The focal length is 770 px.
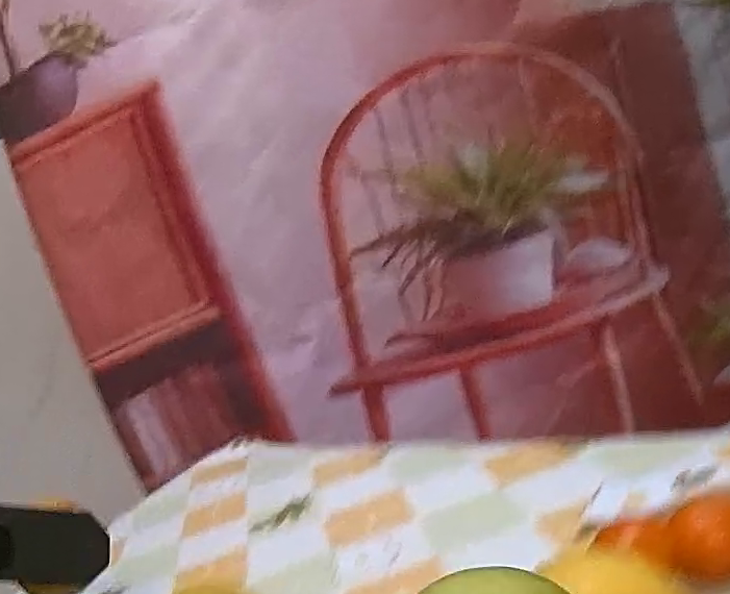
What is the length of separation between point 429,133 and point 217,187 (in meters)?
0.261

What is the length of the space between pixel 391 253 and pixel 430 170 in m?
0.113

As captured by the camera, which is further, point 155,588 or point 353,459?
point 353,459

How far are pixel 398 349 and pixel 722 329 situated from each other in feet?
1.489

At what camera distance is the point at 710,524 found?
27.8 centimetres

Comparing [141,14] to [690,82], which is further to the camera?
[690,82]

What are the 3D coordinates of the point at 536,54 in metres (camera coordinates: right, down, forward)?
(0.204, -0.312, 0.937)

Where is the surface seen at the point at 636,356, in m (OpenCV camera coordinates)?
(0.362, 0.075, 0.998)

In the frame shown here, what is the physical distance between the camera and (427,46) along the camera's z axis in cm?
92.5

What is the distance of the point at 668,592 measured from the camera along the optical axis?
0.752 feet

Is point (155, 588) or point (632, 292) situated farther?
point (632, 292)

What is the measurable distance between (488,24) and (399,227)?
0.921ft

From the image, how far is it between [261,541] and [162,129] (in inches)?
22.51

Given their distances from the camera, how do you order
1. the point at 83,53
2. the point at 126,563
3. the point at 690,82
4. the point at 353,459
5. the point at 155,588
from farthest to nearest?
the point at 690,82 → the point at 83,53 → the point at 353,459 → the point at 126,563 → the point at 155,588

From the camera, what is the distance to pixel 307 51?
91.4 cm

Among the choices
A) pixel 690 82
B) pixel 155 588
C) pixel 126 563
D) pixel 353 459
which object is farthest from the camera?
pixel 690 82

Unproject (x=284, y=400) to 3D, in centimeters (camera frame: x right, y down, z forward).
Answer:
(-10.1, 12.7, 96.3)

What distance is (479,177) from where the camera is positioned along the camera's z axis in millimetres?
952

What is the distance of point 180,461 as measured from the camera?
0.956 metres

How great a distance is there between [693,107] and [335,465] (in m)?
0.700

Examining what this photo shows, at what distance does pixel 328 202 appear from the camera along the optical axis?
94.0 cm

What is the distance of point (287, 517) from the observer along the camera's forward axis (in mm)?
527

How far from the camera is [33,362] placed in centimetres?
123.4
